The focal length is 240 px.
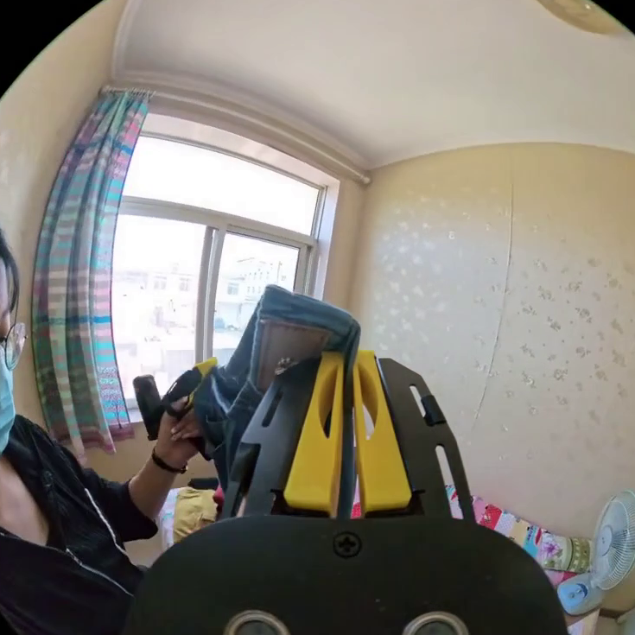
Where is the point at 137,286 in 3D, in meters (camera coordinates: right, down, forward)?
(-1.155, -0.240, 1.342)

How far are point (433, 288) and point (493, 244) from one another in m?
0.481

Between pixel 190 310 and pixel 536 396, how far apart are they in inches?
87.05

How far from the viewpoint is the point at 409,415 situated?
75 mm

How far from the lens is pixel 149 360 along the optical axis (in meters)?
1.428

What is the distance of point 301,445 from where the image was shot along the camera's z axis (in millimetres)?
69

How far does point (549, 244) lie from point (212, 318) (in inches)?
85.33

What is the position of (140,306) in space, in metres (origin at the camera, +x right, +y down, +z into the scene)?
(-1.153, -0.114, 1.366)

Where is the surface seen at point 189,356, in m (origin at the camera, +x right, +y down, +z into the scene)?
(-0.928, 0.249, 1.611)

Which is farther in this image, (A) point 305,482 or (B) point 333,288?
(B) point 333,288

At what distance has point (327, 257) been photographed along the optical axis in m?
1.964

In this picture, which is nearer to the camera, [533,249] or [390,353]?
[533,249]

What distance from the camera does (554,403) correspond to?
80.4 cm

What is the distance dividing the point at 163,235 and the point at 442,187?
1.869 metres

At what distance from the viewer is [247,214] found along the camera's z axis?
5.650 feet

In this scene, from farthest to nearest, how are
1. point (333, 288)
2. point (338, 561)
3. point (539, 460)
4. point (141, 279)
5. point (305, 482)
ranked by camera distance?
point (333, 288) > point (141, 279) > point (539, 460) > point (305, 482) > point (338, 561)

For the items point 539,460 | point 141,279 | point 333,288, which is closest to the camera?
point 539,460

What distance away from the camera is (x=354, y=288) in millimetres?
2055

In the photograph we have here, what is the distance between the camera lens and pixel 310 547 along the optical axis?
37 mm

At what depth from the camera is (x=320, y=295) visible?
2043 millimetres

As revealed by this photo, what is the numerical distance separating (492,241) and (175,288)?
2.008 meters

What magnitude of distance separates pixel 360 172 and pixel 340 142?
31.1cm

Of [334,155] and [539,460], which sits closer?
[539,460]
